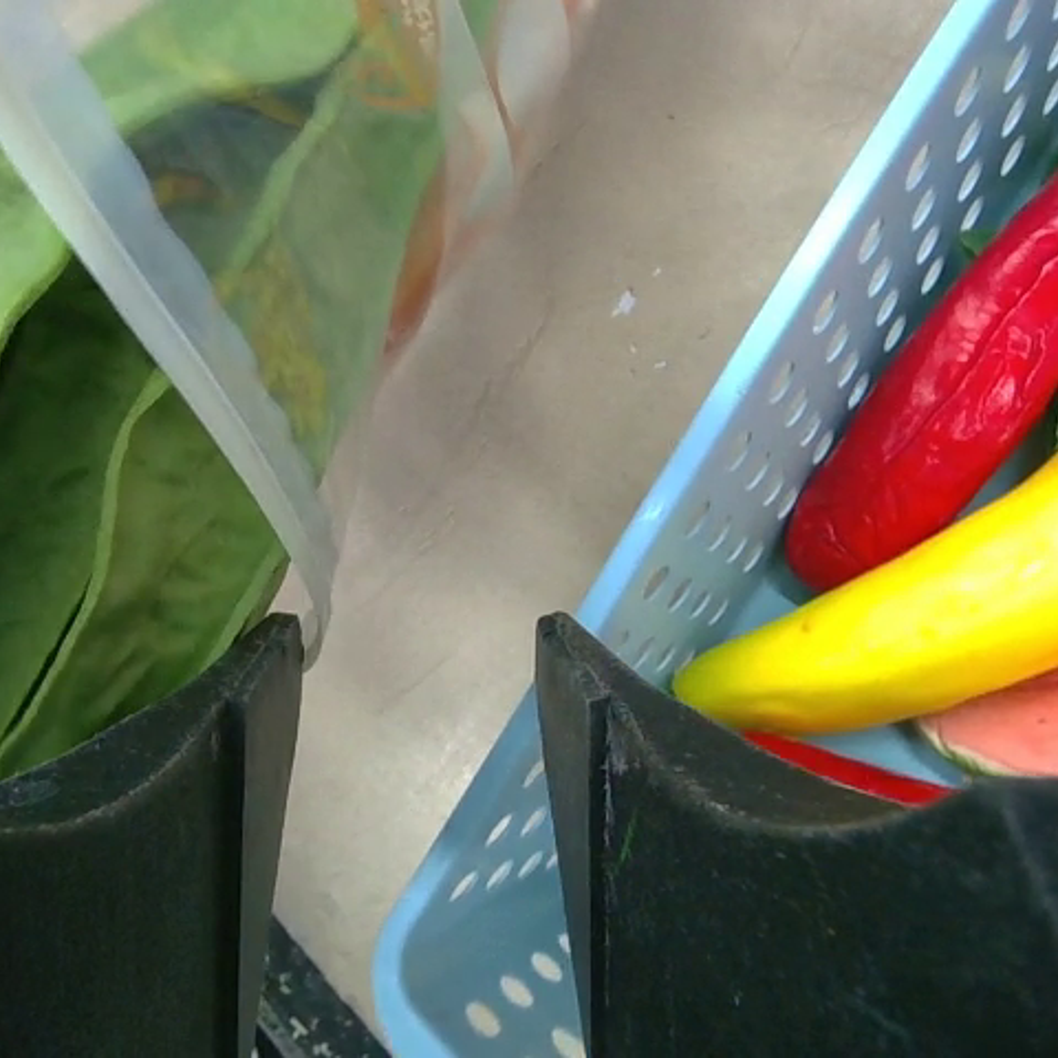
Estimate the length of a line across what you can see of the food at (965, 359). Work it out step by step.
Physical span ≈ 2.9 cm
Endpoints: (922, 325), (1038, 417)
Span in the image = √((1038 − 922)² + (417 − 325)²) = 148 px
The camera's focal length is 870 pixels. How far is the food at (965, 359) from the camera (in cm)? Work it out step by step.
Distance = focal length × physical span ÷ span in the image = 870 × 2.9 ÷ 148 = 17.0 cm
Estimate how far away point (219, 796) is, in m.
0.088
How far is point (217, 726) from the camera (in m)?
0.096
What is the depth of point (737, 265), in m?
0.239
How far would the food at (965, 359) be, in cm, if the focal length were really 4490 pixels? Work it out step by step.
Distance = focal length × physical span ÷ span in the image = 4490 × 2.9 ÷ 148 = 88.0 cm
